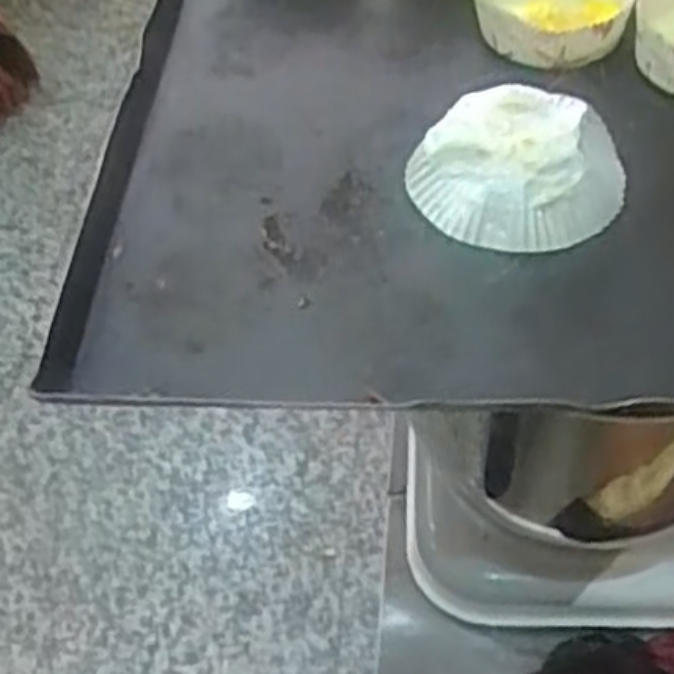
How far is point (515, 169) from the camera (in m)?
0.53
